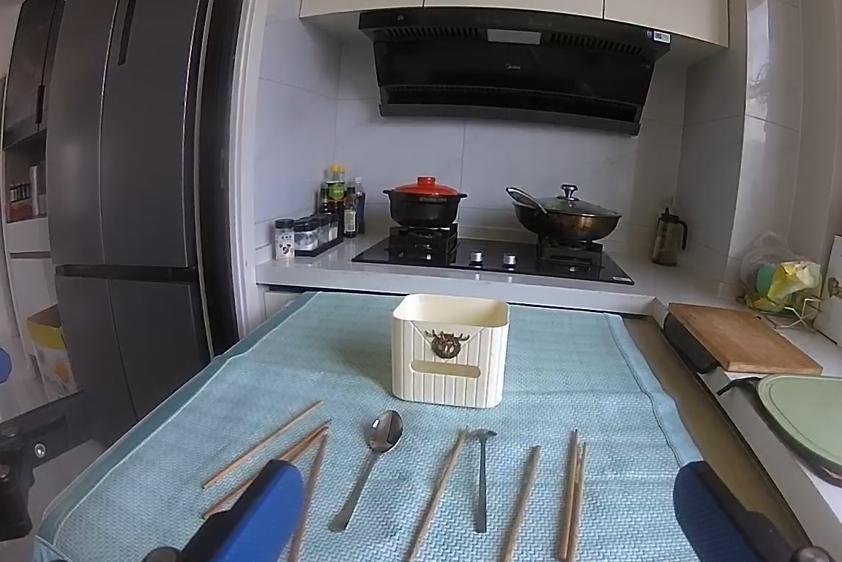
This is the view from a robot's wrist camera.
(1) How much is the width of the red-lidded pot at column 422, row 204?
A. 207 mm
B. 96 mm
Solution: A
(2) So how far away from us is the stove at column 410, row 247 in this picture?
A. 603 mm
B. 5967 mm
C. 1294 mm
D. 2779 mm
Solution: C
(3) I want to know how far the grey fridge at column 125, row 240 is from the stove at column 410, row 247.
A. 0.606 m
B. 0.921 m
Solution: B
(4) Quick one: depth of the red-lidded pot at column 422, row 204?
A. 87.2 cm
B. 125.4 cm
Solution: B
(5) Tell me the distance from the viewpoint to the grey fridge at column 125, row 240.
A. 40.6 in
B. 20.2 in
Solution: A
